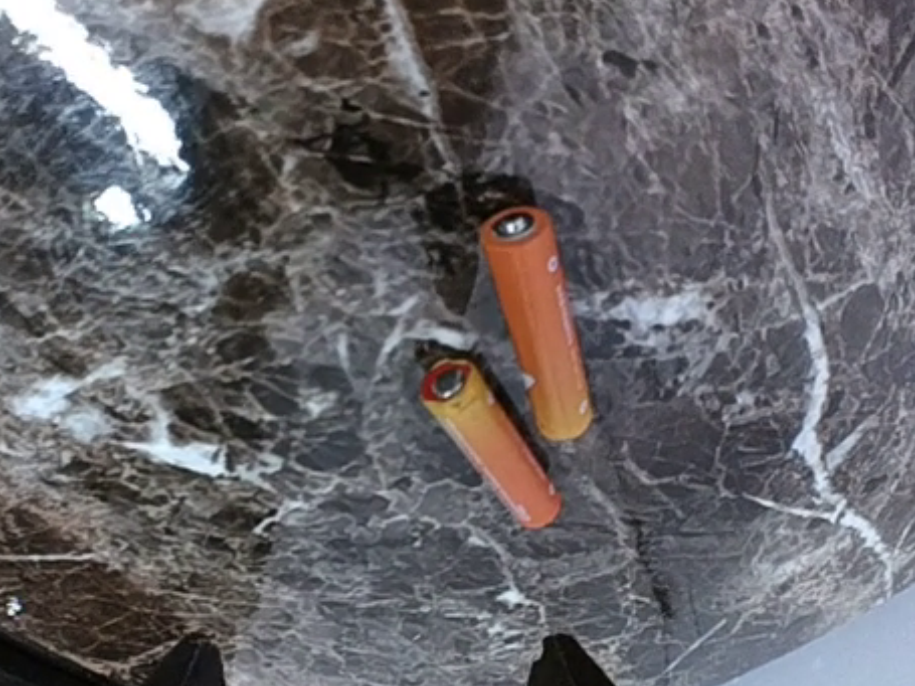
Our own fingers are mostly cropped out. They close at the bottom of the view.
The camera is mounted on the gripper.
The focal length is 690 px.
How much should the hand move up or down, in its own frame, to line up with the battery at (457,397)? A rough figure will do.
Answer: Up: 3 centimeters.
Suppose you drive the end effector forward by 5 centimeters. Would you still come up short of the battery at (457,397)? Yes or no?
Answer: No.
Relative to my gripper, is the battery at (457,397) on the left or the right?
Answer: Right.
